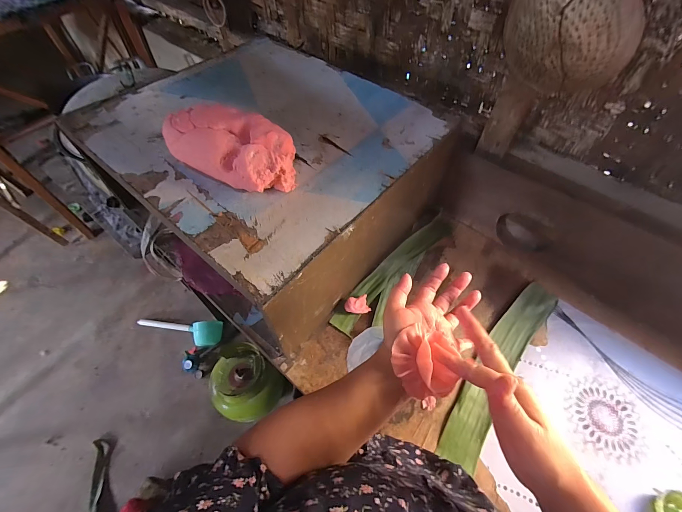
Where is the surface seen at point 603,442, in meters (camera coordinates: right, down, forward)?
(0.437, 0.310, 0.499)

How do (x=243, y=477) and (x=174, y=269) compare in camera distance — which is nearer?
(x=243, y=477)

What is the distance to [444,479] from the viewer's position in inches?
13.68

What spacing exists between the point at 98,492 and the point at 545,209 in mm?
1620

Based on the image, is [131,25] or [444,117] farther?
[131,25]

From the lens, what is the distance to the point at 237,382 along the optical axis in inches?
41.55

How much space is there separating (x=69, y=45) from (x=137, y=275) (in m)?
1.675

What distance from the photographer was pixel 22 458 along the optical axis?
41.96 inches

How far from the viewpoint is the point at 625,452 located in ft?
1.611

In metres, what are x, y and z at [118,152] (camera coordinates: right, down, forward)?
(-0.389, -0.180, 0.525)

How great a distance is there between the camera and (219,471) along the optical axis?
0.256m

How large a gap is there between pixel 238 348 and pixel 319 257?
906mm

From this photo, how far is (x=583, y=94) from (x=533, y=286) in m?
0.404

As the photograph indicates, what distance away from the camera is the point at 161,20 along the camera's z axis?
131.5 centimetres

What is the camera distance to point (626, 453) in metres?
0.490

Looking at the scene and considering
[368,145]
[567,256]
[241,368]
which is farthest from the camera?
[241,368]

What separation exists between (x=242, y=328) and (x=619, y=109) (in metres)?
0.859

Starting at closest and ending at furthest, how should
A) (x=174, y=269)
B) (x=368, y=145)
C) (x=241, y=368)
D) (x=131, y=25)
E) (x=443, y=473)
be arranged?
(x=443, y=473)
(x=368, y=145)
(x=174, y=269)
(x=241, y=368)
(x=131, y=25)

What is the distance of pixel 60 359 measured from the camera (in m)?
1.293

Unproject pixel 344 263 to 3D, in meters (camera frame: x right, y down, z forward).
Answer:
(0.006, 0.014, 0.517)

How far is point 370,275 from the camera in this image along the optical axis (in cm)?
66.4

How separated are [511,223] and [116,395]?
159.6 centimetres

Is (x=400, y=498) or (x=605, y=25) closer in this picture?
(x=400, y=498)
